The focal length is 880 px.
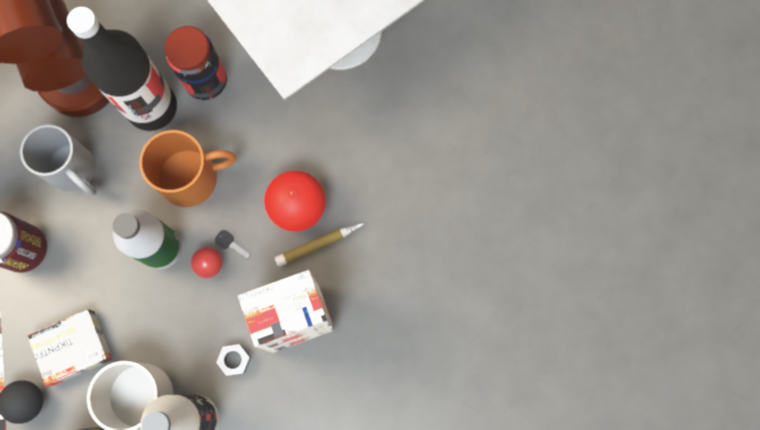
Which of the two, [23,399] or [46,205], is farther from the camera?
[46,205]

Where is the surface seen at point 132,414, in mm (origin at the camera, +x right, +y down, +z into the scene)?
(-334, 269, 1180)

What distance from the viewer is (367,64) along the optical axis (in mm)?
1281

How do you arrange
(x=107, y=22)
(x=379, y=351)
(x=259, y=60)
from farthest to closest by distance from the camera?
(x=107, y=22), (x=379, y=351), (x=259, y=60)

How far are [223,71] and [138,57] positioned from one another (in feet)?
0.595

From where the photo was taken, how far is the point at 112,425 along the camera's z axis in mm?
1118

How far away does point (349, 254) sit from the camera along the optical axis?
1.225m

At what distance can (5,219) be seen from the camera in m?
1.121

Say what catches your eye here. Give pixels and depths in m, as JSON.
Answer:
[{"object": "marker", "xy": [315, 245], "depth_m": 1.213}, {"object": "ball", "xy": [21, 401], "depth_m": 1.134}]

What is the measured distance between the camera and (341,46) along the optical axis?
1.123 m

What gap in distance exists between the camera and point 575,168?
1249 millimetres

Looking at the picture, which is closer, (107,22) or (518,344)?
(518,344)

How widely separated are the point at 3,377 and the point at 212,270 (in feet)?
1.059

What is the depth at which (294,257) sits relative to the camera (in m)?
1.211

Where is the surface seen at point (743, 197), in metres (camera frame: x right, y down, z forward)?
(0.515, -0.025, 1.240)

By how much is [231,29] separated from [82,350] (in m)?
0.472

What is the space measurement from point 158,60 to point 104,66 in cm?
23.8

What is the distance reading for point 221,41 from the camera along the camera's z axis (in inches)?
50.74
